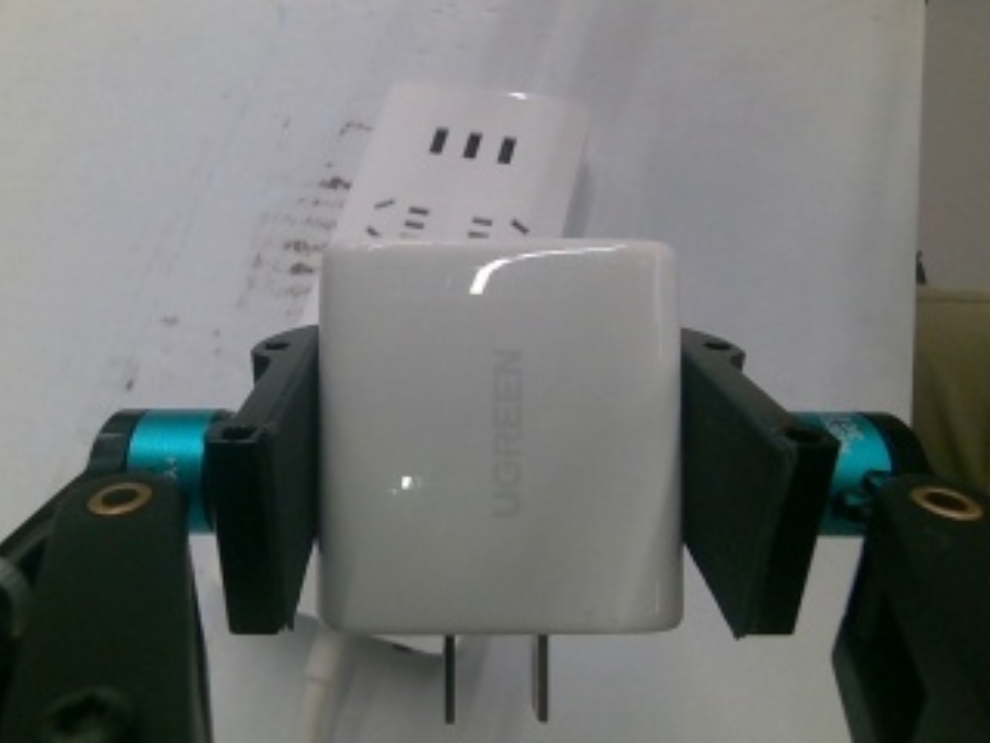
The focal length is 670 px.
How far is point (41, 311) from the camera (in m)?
0.300
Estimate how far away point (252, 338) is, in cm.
28.1
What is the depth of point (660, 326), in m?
0.077
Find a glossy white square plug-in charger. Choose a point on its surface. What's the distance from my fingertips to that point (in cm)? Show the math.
Where the fingertips would meet: pixel (487, 416), depth ≈ 11.4 cm
Glossy white square plug-in charger: pixel (499, 345), depth ≈ 7.7 cm
Forward = object depth - fingertip depth = 7.7 - 11.4 = -3.7 cm
Right of the fingertips ≈ -0.2 cm
Down from the fingertips ≈ -1.0 cm
Total distance = sqrt(forward^2 + right^2 + down^2) = sqrt((-3.7)^2 + (-0.2)^2 + (-1.0)^2) = 3.8 cm
